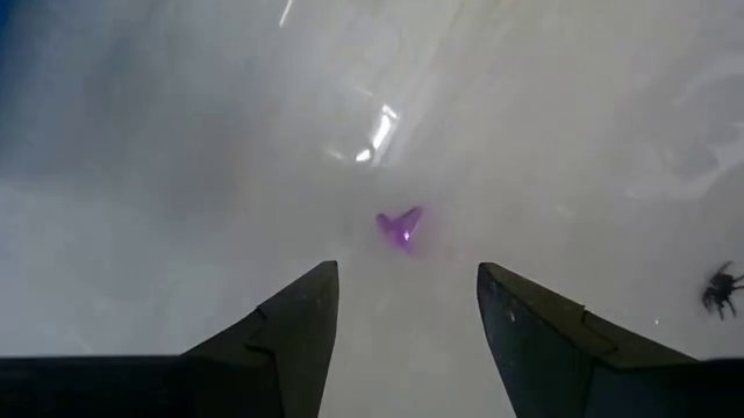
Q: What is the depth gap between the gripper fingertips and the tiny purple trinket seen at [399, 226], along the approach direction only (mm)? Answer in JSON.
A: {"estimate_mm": 63}
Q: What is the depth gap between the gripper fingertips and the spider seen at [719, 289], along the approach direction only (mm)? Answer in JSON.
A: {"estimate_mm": 102}
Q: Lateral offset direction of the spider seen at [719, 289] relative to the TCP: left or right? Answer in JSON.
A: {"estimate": "right"}
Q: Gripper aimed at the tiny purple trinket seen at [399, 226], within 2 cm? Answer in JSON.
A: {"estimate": true}
